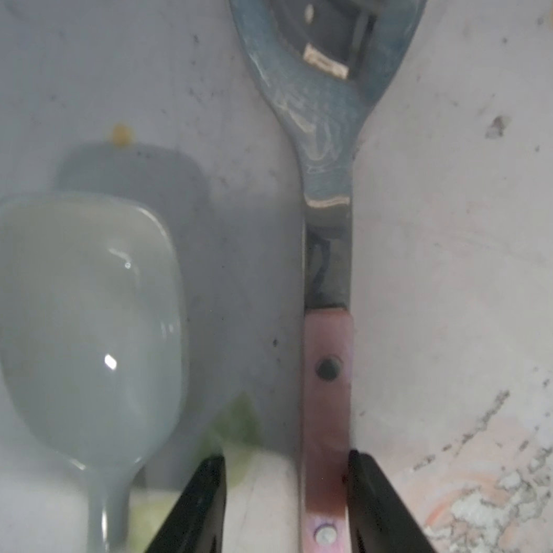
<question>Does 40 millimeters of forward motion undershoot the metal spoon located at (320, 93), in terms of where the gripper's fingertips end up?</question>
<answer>no</answer>
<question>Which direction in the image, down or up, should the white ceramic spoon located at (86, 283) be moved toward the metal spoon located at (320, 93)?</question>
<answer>up</answer>
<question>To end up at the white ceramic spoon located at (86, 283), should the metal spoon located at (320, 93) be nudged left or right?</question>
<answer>left</answer>
